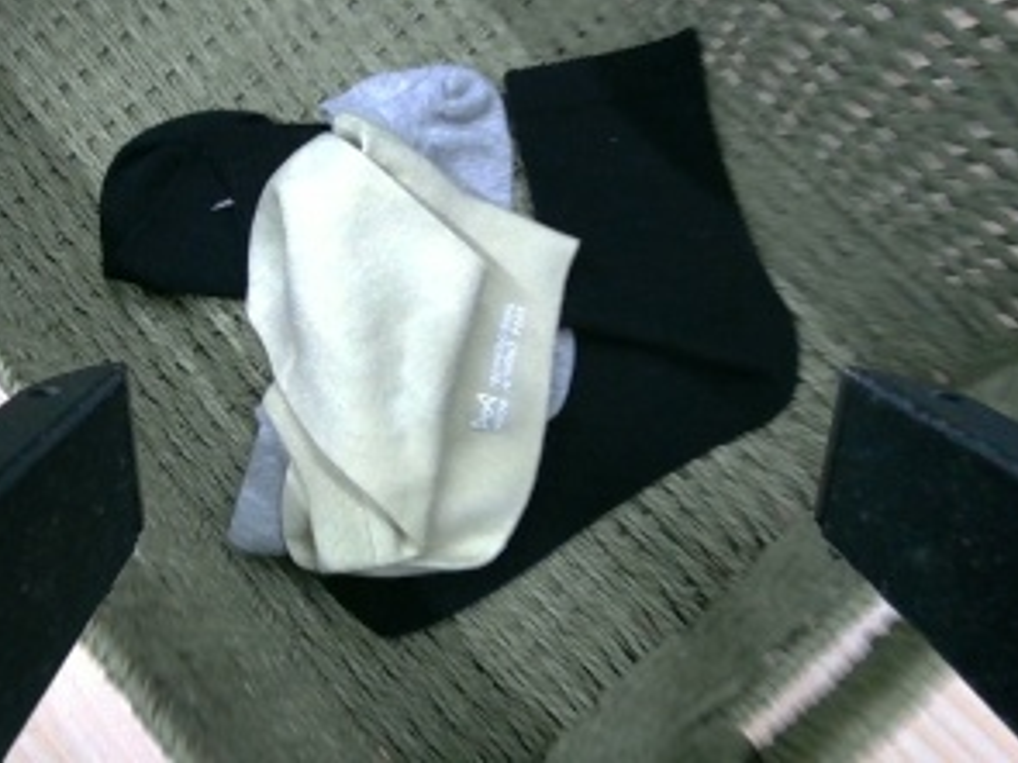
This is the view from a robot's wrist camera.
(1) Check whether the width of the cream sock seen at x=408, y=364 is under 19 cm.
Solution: Yes.
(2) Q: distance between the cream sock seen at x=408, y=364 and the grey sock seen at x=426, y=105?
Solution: Approximately 10.0 cm.
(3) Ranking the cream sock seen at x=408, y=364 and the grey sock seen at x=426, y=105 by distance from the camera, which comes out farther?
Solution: The grey sock.
